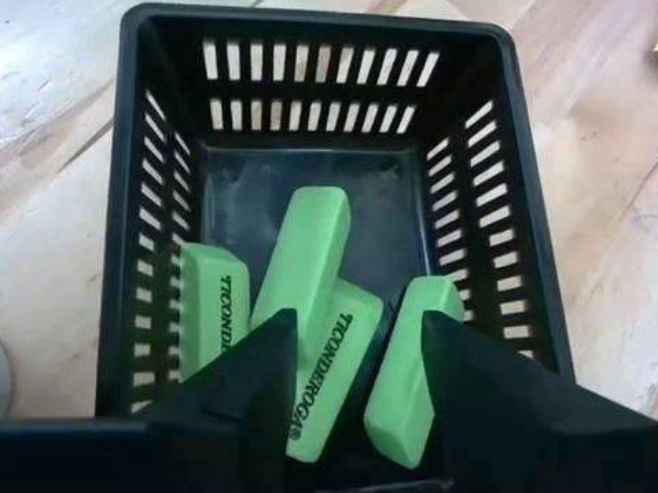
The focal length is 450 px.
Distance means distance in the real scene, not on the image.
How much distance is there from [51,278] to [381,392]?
116 mm

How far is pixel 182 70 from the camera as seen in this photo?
0.135 metres

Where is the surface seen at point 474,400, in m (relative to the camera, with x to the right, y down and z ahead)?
(0.025, 0.027, 0.077)

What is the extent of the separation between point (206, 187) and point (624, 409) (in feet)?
0.457

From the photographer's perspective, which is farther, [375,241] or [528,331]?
[375,241]

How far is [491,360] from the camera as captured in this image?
0.253 ft

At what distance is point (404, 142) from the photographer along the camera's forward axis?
0.175 m

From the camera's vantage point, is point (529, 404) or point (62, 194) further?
point (62, 194)

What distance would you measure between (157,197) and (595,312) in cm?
16.7

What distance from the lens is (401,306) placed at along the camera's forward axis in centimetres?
15.2

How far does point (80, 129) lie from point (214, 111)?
5.2 cm

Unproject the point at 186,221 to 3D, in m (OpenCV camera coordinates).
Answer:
(-0.048, -0.008, 0.147)

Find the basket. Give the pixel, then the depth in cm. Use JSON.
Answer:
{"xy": [385, 184], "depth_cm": 17.3}

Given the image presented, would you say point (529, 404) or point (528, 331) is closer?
point (529, 404)

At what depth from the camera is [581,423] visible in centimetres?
5.7

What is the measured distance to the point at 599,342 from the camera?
17.3 centimetres

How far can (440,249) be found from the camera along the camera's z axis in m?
0.162

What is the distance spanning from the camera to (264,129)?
163mm
